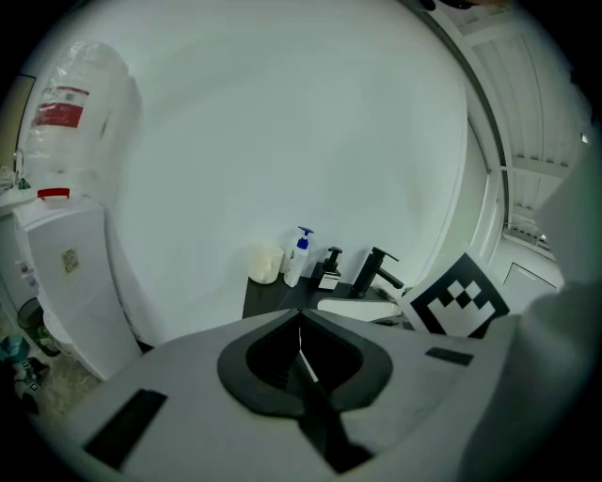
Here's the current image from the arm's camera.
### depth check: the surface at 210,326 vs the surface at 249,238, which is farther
The surface at 210,326

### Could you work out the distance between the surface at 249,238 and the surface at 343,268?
349 mm

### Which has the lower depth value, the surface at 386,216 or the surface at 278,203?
The surface at 278,203

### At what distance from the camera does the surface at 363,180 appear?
418 mm

